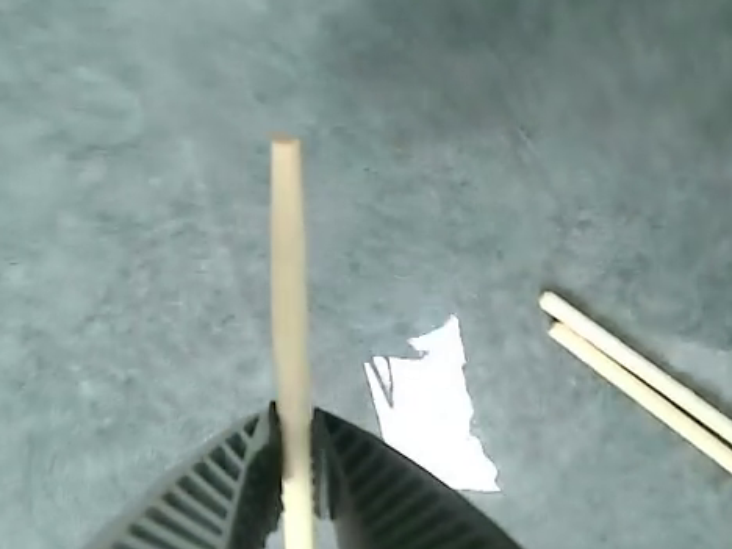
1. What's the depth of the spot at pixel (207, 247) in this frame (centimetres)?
Its depth is about 22.3 centimetres.
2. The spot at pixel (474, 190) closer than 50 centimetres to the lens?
yes
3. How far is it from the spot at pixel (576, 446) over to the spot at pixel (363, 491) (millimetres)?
It comes to 140 millimetres.
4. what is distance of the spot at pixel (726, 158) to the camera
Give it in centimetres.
The spot at pixel (726, 158) sits about 20.2 centimetres away.
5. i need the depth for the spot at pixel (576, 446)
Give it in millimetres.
Around 226 millimetres.
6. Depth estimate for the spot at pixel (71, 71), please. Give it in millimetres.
Looks like 215 millimetres.
